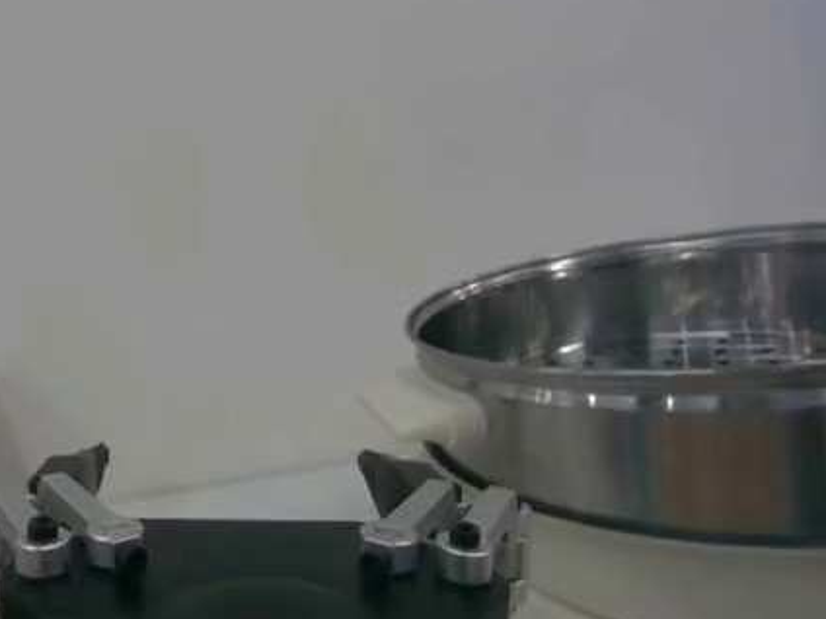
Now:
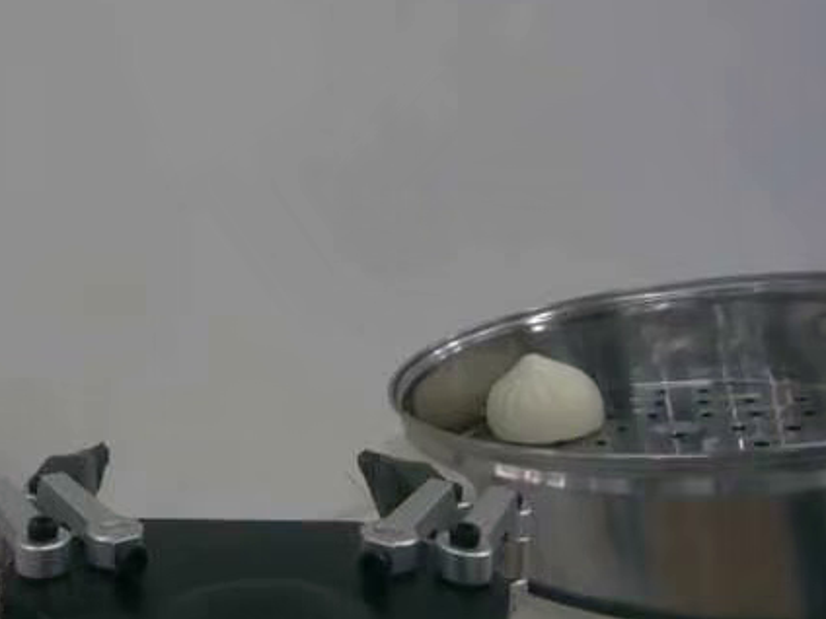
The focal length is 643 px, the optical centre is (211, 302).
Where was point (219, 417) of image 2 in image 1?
[237, 358]
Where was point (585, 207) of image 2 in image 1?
[617, 162]
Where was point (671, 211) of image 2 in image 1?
[705, 169]
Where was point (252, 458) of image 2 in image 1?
[268, 400]
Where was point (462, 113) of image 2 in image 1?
[497, 62]
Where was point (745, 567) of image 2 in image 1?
[743, 482]
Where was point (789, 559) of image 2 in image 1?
[787, 475]
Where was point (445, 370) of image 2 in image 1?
[463, 309]
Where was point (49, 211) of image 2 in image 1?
[79, 148]
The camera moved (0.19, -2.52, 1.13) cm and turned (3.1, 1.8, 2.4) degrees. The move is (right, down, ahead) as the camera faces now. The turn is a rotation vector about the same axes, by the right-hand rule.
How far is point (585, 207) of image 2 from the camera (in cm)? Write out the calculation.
Match in image 1: (617, 162)
Lens distortion: small
Corrected for the turn = (617, 162) rotated by (-3.1, -1.8, -2.4) degrees = (580, 184)
Disparity in y = 184 - 207 = -23 px
Pixels from centre = 184 - 302 = -118 px
Depth = (focal length × move down - pixels from centre × move ahead) / disparity = (643 × (-2.52) - (-118) × 1.13) / (-23) = (-1620.36 - (-133.34)) / (-23) = -1487.02 / (-23) = 64.7 cm
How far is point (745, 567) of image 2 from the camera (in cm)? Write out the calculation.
Match in image 1: (743, 482)
Lens distortion: small
Corrected for the turn = (743, 482) rotated by (-3.1, -1.8, -2.4) degrees = (725, 493)
Disparity in y = 493 - 567 = -74 px
Pixels from centre = 493 - 302 = 191 px
Depth = (focal length × move down - pixels from centre × move ahead) / disparity = (643 × (-2.52) - 191 × 1.13) / (-74) = (-1620.36 - 215.83) / (-74) = -1836.19 / (-74) = 24.8 cm
